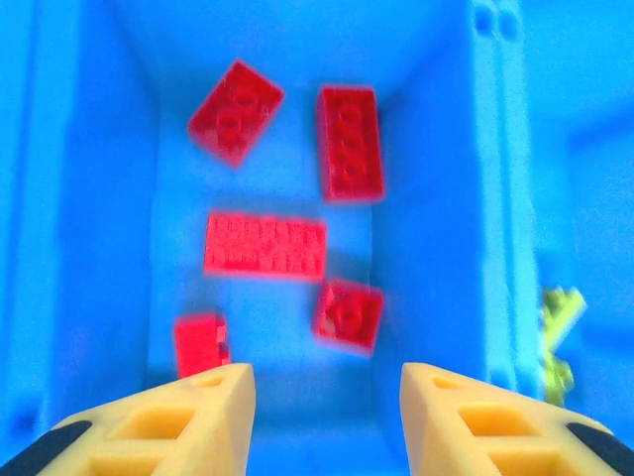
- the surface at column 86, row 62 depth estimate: 4.8 inches
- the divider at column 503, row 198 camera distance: 5.5 inches
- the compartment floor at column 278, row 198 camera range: 9.1 inches
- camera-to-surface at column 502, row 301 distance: 5.3 inches
